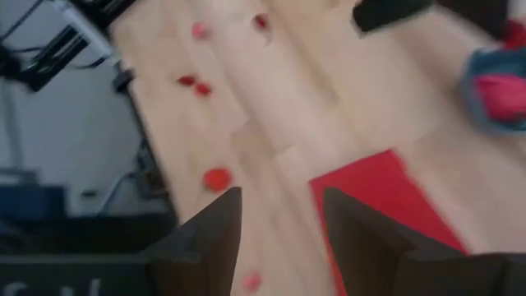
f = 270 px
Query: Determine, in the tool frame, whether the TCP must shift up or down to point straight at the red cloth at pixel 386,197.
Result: Down.
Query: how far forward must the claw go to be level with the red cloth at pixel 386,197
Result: Roughly 20.3 centimeters.
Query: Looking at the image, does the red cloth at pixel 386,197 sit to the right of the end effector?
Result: Yes.
